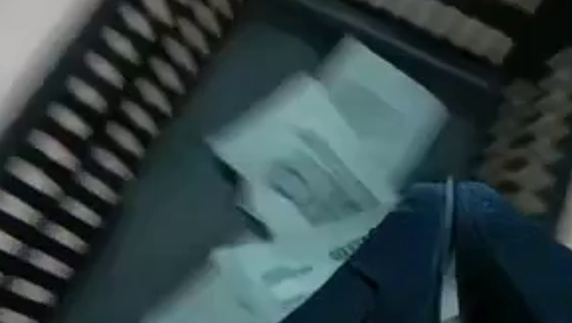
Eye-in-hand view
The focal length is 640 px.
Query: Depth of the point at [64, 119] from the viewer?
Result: Approximately 14.4 cm
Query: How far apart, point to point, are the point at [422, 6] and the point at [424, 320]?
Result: Approximately 14.0 cm
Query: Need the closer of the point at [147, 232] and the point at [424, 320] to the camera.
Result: The point at [424, 320]
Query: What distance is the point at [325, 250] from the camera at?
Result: Approximately 16.7 cm
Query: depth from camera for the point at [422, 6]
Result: Approximately 18.5 cm
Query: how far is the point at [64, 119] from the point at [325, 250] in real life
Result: Approximately 7.0 cm
